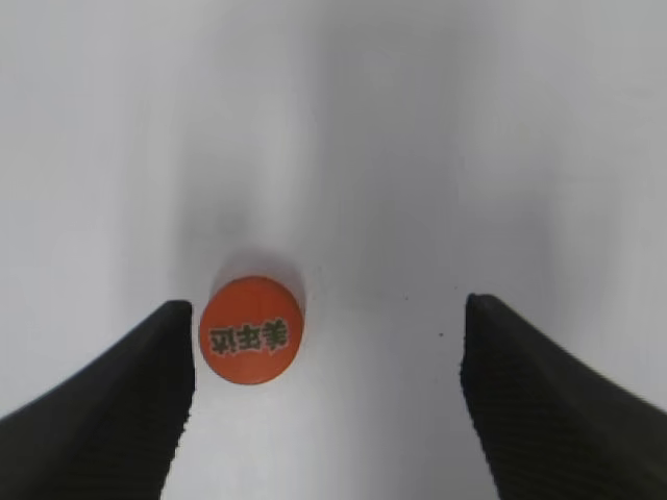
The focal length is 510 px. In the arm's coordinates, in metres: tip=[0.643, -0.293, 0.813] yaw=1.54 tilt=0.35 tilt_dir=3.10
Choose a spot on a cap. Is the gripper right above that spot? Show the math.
Cap: pixel (251, 329)
Spot straight below the gripper: (328, 309)
Offset right in the picture ≈ -0.021 m
Offset up in the picture ≈ -0.003 m
Picture right, in the arm's axes = (cos(yaw), sin(yaw)) = (cos(1.54), sin(1.54)) = (0.031, 1.000)
Picture up, in the arm's axes = (-sin(yaw), cos(yaw)) = (-1.000, 0.031)
Move = offset right × picture right + offset up × picture up = -0.021 × (0.031, 1.000) + (-0.003) × (-1.000, 0.031) = (0.002, -0.021) m
Goal = tip + move = (0.643, -0.293) + (0.002, -0.021) = (0.645, -0.314) m
Distance to move = √(0.002² + (-0.021)²) = 0.021 m
Lined up (within 0.02 m)? 0.021 ≥ 0.02, so no
